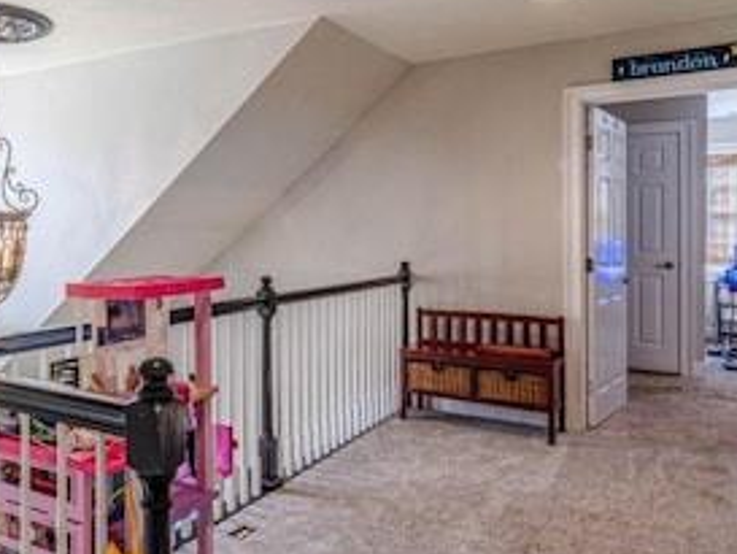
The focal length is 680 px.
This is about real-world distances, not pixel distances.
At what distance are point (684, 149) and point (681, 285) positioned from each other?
1141 millimetres

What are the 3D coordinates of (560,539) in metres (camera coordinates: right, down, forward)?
(0.71, 1.05, 3.17)

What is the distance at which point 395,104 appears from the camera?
5061mm

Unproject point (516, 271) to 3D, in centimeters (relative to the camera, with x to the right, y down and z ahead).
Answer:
(88, -5, 488)

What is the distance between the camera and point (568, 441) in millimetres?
4531

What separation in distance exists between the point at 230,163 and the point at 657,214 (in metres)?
4.08

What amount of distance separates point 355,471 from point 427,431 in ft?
3.05

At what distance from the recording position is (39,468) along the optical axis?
156 cm

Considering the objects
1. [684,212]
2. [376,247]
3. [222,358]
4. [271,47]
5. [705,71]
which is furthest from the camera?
[684,212]

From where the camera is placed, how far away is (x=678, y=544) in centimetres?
322

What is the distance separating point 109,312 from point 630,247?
229 inches

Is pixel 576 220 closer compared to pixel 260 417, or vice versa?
pixel 260 417

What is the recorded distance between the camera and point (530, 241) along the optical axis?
4838 millimetres

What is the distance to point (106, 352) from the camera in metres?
1.79

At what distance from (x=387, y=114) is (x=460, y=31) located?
0.98 m

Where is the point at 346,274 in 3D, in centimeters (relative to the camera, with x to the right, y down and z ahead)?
(-22, -3, 527)

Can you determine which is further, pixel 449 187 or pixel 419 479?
pixel 449 187

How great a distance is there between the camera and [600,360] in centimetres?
501

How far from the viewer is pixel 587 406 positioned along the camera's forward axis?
15.8 feet

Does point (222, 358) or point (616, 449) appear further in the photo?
point (616, 449)

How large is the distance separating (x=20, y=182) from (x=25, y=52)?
1.03 m

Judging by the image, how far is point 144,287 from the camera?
1884 mm

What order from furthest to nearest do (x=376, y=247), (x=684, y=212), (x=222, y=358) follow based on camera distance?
(x=684, y=212)
(x=376, y=247)
(x=222, y=358)
